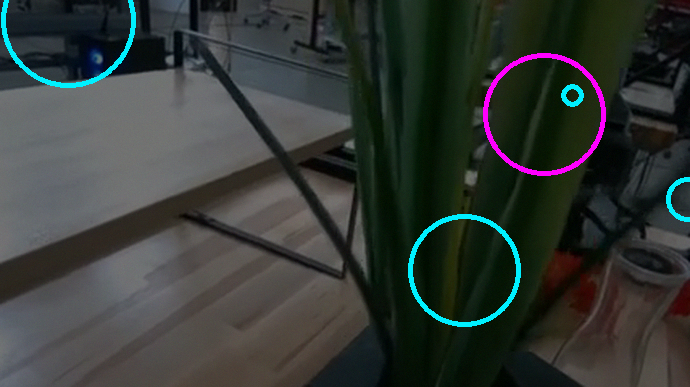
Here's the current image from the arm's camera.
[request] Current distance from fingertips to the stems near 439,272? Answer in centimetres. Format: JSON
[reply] {"estimate_cm": 3.2}
